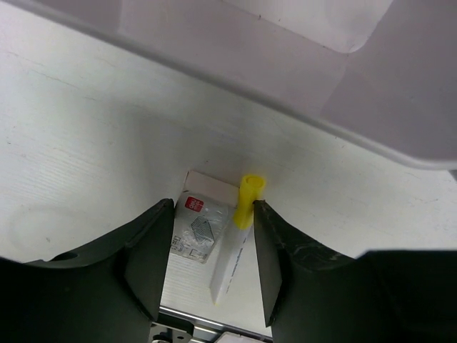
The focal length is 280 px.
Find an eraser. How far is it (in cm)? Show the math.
Position in the image: (198, 227)
Endpoints: (175, 209), (226, 227)
Size in the image = sqrt((226 - 175)**2 + (227 - 209)**2) = 54 px
True size ~ 2.9 cm
Distance from the camera = focal length * true size / size in the image = 280 * 2.9 / 54 = 15.0 cm
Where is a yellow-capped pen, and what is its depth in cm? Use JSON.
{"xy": [235, 244], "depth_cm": 17.1}
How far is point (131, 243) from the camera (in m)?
0.087
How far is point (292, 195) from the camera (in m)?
0.152
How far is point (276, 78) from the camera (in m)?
0.115
